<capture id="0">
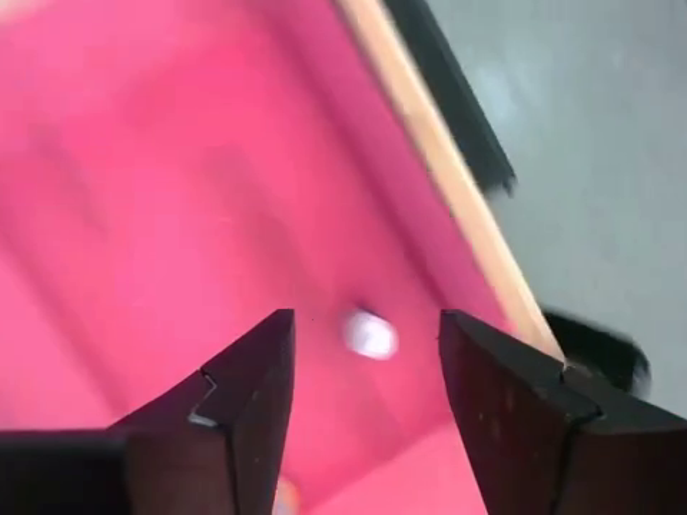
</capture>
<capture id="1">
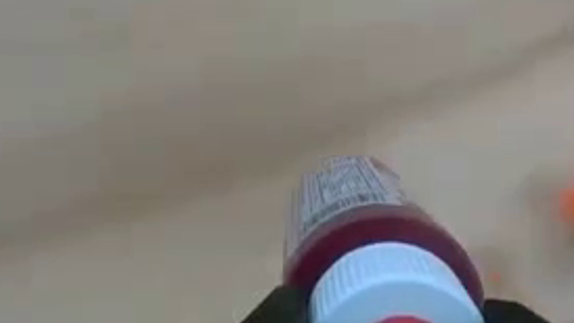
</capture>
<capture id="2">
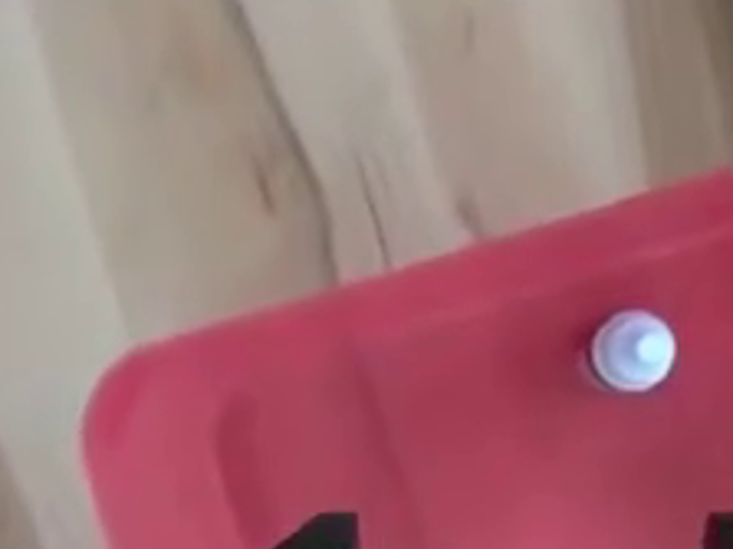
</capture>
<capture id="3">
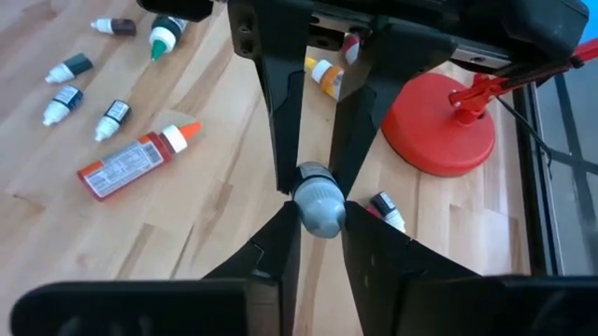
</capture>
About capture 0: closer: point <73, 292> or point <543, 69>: Point <73, 292>.
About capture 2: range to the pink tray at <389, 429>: 271 mm.
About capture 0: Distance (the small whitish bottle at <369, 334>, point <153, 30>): 174 mm.
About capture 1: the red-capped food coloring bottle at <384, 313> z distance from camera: 91 mm.
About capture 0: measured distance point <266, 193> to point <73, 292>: 104 mm.
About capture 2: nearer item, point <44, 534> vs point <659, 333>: Point <659, 333>.
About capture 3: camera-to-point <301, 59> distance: 114 mm.
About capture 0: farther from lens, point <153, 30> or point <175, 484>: Point <153, 30>.
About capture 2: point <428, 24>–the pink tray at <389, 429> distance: 103 mm.
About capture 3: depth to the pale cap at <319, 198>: 103 mm.
